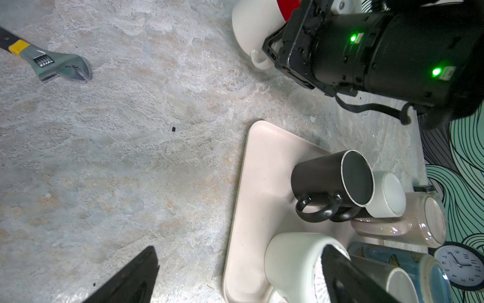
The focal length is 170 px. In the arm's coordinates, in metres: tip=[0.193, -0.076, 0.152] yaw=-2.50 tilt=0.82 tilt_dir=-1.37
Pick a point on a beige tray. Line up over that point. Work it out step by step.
Beige tray: pixel (264, 213)
Spot straight below the gripper: (189, 225)
Gap right in the picture ~ 0.118 m
Gap up in the picture ~ 0.011 m
Picture right, in the arm's axes = (cos(yaw), sin(yaw)) = (cos(-2.50), sin(-2.50)) = (-0.801, -0.598)
Picture up, in the arm's axes = (-sin(yaw), cos(yaw)) = (0.598, -0.801)
Move = gap right * picture right + gap up * picture up = 0.118 * (-0.801, -0.598) + 0.011 * (0.598, -0.801) = (-0.088, -0.079) m
New position = tip + move = (0.193, -0.076) + (-0.088, -0.079) = (0.105, -0.155) m
Length of the move = sqrt((-0.088)**2 + (-0.079)**2) = 0.118 m
Lined up to begin with (within 0.02 m)? 0.118 >= 0.02, so no
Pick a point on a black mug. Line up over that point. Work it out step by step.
Black mug: pixel (331, 180)
Spot straight below the gripper: (189, 225)
Gap right in the picture ~ 0.180 m
Gap up in the picture ~ 0.056 m
Picture right, in the arm's axes = (cos(yaw), sin(yaw)) = (cos(-2.50), sin(-2.50)) = (-0.801, -0.598)
Picture up, in the arm's axes = (-sin(yaw), cos(yaw)) = (0.598, -0.801)
Move = gap right * picture right + gap up * picture up = 0.180 * (-0.801, -0.598) + 0.056 * (0.598, -0.801) = (-0.111, -0.152) m
New position = tip + move = (0.193, -0.076) + (-0.111, -0.152) = (0.082, -0.228) m
Length of the move = sqrt((-0.111)**2 + (-0.152)**2) = 0.188 m
Lined up to begin with (within 0.02 m)? 0.188 >= 0.02, so no
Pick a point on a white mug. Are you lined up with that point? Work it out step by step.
White mug: pixel (293, 266)
Spot straight below the gripper: (189, 225)
Gap right in the picture ~ 0.113 m
Gap up in the picture ~ -0.042 m
Picture right, in the arm's axes = (cos(yaw), sin(yaw)) = (cos(-2.50), sin(-2.50)) = (-0.801, -0.598)
Picture up, in the arm's axes = (-sin(yaw), cos(yaw)) = (0.598, -0.801)
Move = gap right * picture right + gap up * picture up = 0.113 * (-0.801, -0.598) + (-0.042) * (0.598, -0.801) = (-0.116, -0.034) m
New position = tip + move = (0.193, -0.076) + (-0.116, -0.034) = (0.077, -0.110) m
Length of the move = sqrt((-0.116)**2 + (-0.034)**2) = 0.121 m
Lined up (within 0.02 m)? 0.121 >= 0.02, so no
